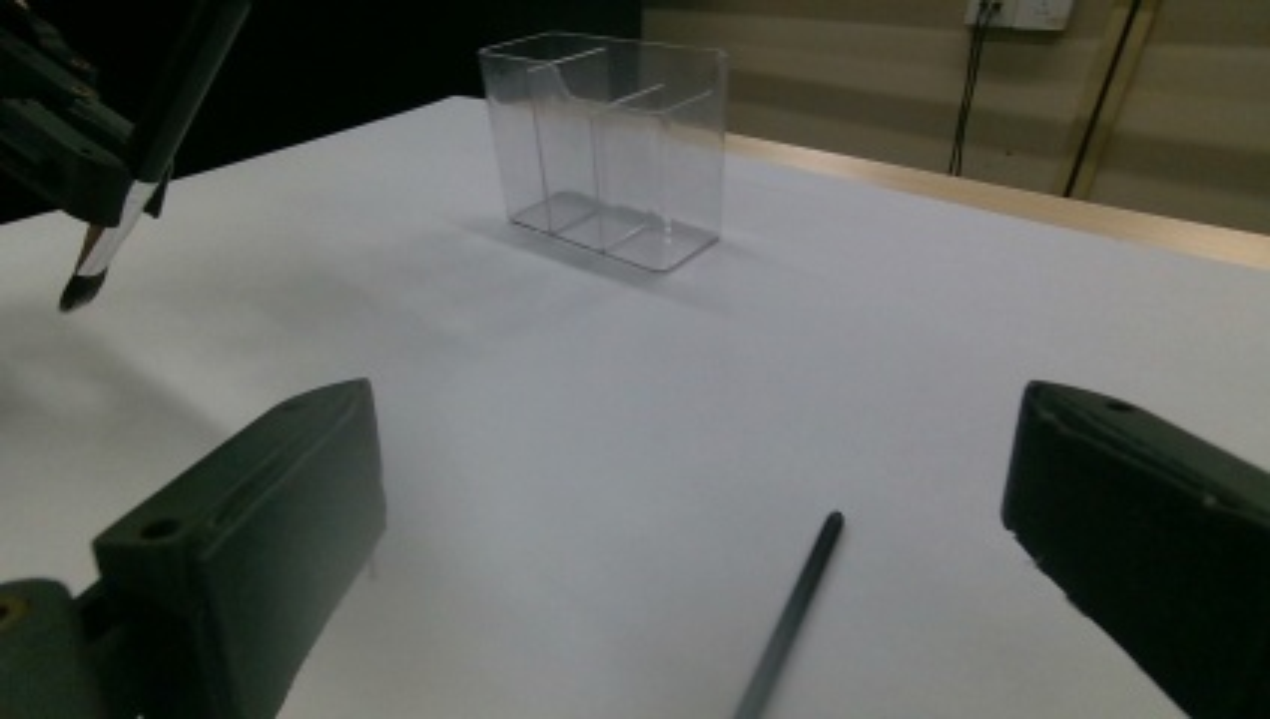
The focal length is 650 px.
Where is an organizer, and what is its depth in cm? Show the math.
Location: (585, 190)
Edge pixels: (595, 250), (605, 40)
Apparent span = √((605 − 595)² + (250 − 40)²) = 210 px
Actual span ≈ 11.8 cm
Depth = focal length × actual span ÷ apparent span = 650 × 11.8 ÷ 210 = 36.5 cm
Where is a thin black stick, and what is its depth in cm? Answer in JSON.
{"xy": [765, 678], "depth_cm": 16.7}
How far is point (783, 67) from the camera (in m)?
1.482
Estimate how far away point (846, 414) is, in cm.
24.8
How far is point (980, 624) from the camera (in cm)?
17.6
